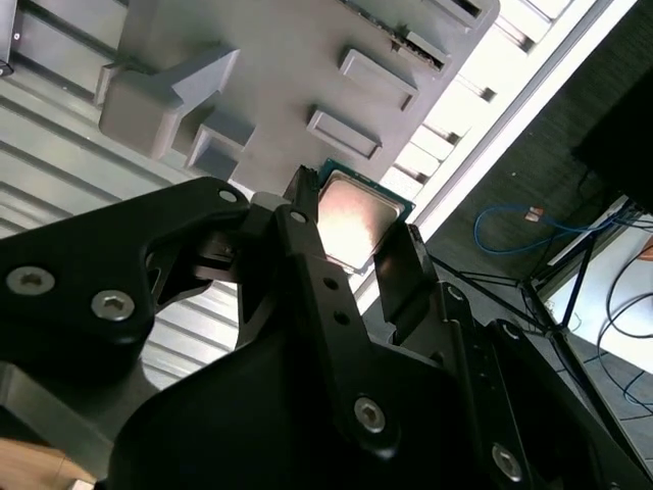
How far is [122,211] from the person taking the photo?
8.5 centimetres

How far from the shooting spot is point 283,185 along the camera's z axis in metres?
0.339

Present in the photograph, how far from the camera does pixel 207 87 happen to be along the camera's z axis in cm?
25.4

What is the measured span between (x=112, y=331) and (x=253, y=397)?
0.024m

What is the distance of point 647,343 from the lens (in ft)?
4.614

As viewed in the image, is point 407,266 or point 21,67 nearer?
point 407,266

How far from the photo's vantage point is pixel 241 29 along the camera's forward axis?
0.276 meters

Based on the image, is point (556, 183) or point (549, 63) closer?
point (549, 63)

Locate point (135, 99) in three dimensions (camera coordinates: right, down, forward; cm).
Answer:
(-7.9, -6.0, 16.7)

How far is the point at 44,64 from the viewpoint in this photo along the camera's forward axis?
0.300 m

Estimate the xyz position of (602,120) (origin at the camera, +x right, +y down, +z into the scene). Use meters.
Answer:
(0.787, -0.346, 1.135)

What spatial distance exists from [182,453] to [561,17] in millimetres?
336

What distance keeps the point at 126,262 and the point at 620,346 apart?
1.766 metres

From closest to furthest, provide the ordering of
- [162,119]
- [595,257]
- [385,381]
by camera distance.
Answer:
1. [385,381]
2. [162,119]
3. [595,257]

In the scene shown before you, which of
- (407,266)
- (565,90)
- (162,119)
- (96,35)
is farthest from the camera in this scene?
(565,90)

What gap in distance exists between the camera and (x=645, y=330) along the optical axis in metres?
1.369

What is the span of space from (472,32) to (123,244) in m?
0.279

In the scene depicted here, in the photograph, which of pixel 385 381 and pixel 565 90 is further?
pixel 565 90

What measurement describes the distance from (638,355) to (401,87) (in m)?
1.664

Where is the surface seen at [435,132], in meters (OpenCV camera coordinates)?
(0.087, -0.087, 0.318)

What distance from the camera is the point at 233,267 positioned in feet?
0.359

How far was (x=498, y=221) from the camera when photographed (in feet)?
4.346

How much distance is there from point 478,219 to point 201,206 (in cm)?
133.8
